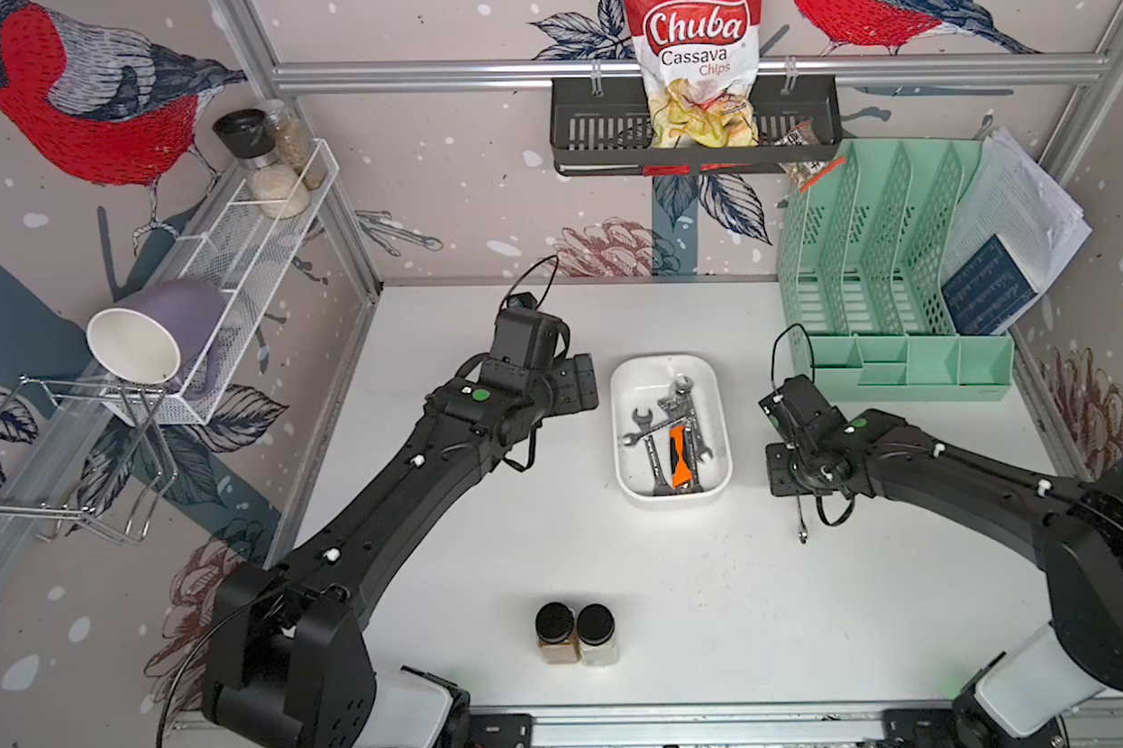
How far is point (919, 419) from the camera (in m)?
1.045
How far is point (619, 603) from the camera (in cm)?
85.7
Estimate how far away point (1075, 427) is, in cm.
105.9
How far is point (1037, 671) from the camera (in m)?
0.560
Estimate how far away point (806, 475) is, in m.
0.741
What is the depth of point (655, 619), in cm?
84.5
